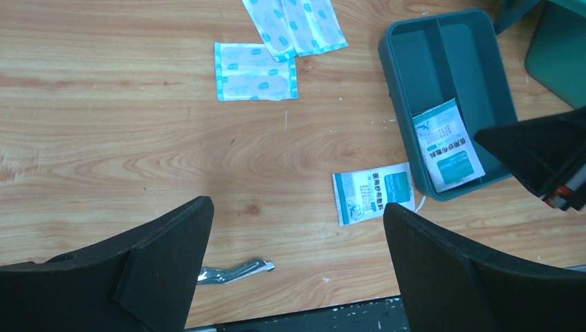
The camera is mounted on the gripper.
Does the inner tray at pixel (438, 50) lie closer than 20 centimetres to the tips of the claw? True or false? Answer: False
